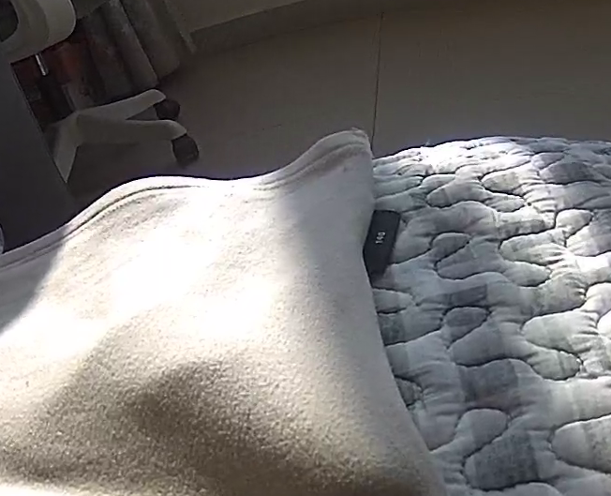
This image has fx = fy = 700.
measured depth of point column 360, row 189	289 millimeters.
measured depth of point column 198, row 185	325 millimeters.
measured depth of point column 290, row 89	1668 millimeters.
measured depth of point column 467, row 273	246 millimeters.
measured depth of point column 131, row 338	220 millimeters.
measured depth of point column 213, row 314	225 millimeters.
